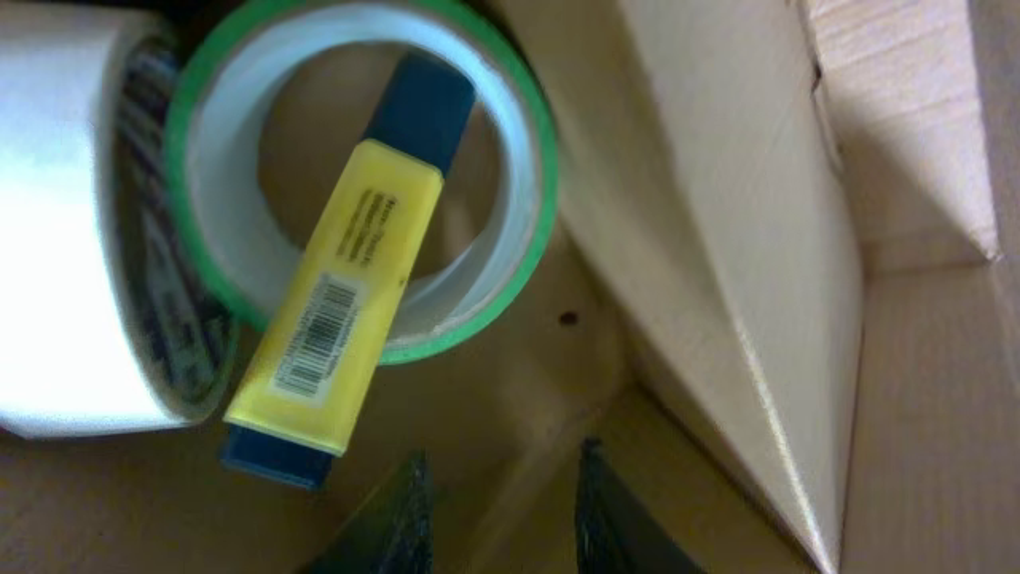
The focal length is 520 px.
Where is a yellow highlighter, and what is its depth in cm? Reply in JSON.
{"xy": [292, 413], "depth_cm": 10.7}
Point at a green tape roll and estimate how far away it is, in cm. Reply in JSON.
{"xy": [281, 31], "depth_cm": 10.8}
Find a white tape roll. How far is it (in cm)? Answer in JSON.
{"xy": [118, 335], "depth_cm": 8.8}
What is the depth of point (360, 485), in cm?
19.9
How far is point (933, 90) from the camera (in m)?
0.16
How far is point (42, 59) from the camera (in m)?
0.08
